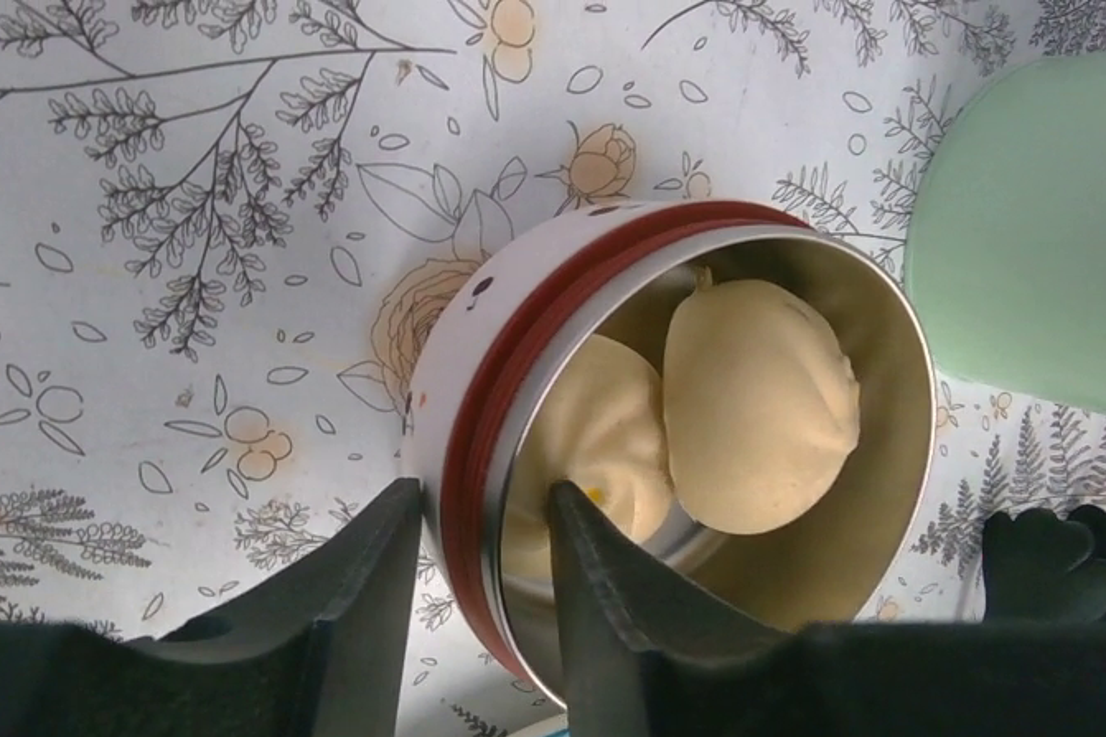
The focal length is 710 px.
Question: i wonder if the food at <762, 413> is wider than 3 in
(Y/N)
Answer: N

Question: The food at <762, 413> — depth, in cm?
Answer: Looks like 14.2 cm.

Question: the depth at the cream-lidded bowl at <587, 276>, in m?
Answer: The depth is 0.123 m.

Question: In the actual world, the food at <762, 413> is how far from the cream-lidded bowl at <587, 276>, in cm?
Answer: roughly 4.8 cm

